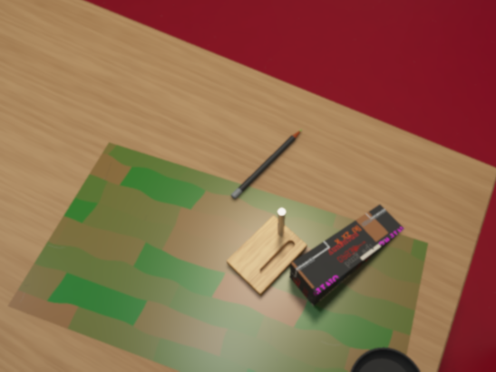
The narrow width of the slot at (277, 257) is 0.011 m.
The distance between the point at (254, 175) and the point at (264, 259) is 0.114 m.
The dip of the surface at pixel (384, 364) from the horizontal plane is 0 deg.
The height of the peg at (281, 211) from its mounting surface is 0.064 m.
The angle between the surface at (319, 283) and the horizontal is 20 deg.
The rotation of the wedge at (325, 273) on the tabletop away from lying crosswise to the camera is 37 deg.
